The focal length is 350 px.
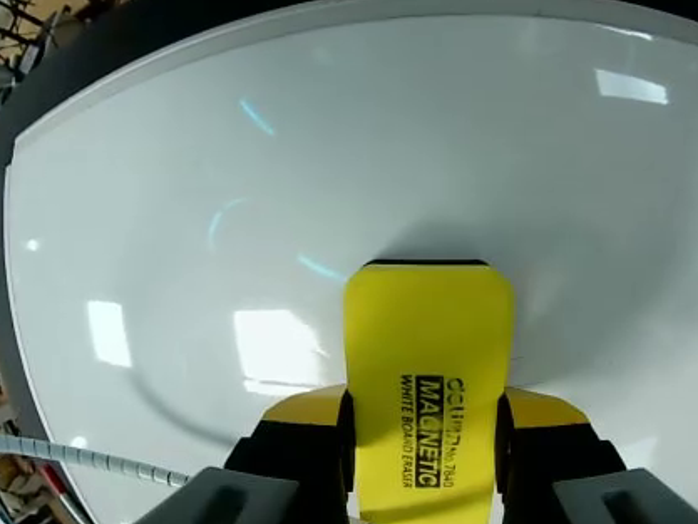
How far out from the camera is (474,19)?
0.108 metres

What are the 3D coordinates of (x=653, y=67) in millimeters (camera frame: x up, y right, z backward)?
(83, 124, -90)

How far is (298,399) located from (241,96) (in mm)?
118

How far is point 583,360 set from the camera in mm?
111

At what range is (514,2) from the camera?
4.05 inches

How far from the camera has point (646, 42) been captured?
0.089 metres

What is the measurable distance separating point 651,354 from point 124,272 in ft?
0.818

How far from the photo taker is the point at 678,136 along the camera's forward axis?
91 mm

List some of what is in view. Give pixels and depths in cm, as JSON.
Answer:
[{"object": "yellow eraser", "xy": [431, 392], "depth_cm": 9.2}]

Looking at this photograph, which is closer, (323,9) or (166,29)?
(323,9)

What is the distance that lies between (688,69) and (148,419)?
0.332 m

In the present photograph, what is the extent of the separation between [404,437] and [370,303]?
0.042 m

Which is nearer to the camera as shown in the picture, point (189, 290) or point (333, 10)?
point (333, 10)

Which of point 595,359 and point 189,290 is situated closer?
point 595,359

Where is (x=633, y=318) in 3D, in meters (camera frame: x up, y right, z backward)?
(-0.025, 0.109, -0.104)

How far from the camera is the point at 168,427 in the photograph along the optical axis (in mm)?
162

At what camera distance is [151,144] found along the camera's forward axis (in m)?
0.148

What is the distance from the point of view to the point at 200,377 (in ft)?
0.495
